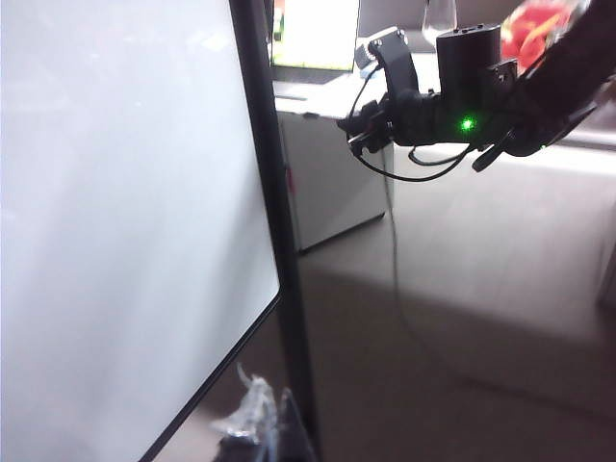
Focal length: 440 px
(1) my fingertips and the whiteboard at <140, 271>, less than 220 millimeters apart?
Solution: No.
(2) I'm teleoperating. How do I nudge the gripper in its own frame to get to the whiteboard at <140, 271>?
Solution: Left 150 millimeters; down 141 millimeters; forward 258 millimeters.
